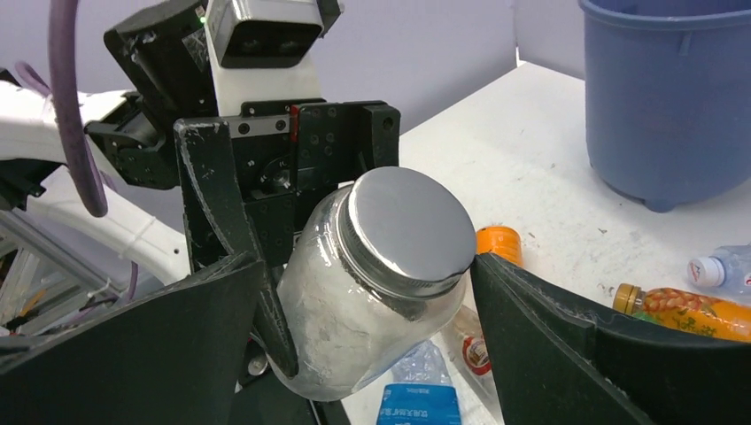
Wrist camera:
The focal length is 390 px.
For the shortest reach from an image edge to the blue bin @ [666, 46], should the arm enter from the left or right edge?
right
Which side of the blue bin @ [666, 46] do I nudge, left or right, so it ends up farther from the middle of the image?
left
If a horizontal line swept up the image from its bottom edge, which would it touch first, the blue-capped bottle @ [418, 402] or the orange bottle @ [499, 241]?
the blue-capped bottle
When the orange bottle @ [499, 241] is dragged toward the photo's centre, which side of it leads, left or right?
left
To drag a selection box from the center of the blue-capped bottle @ [418, 402] to the center of the orange bottle @ [499, 241] in top-origin pixel coordinates, would the y displacement be negative or positive?
negative
